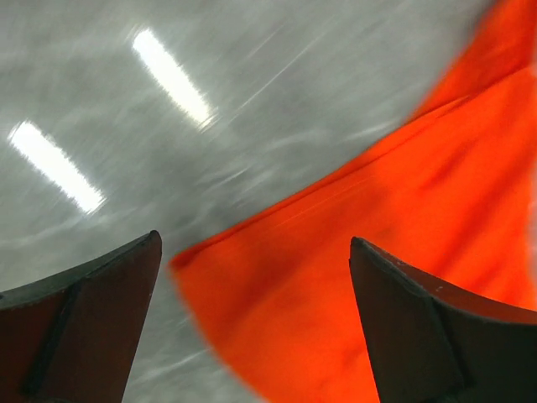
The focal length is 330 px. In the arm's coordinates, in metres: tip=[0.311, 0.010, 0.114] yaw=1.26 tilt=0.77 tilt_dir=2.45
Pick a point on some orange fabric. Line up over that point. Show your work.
Orange fabric: at (437, 195)
Where the gripper would land: (214, 205)
Error right in the image ≈ 0.197 m
Error up in the image ≈ 0.002 m
Image right, in the arm's axes = (cos(yaw), sin(yaw)) = (cos(1.26), sin(1.26)) = (0.306, 0.952)
Image up, in the arm's axes = (-sin(yaw), cos(yaw)) = (-0.952, 0.306)
Move = error right · image right + error up · image up = 0.197 · (0.306, 0.952) + 0.002 · (-0.952, 0.306) = (0.058, 0.188) m
Goal = tip + move = (0.311, 0.010) + (0.058, 0.188) = (0.369, 0.198) m
Length of the move = √(0.058² + 0.188²) = 0.197 m
Already lined up (within 0.02 m)? 0.197 ≥ 0.02, so no
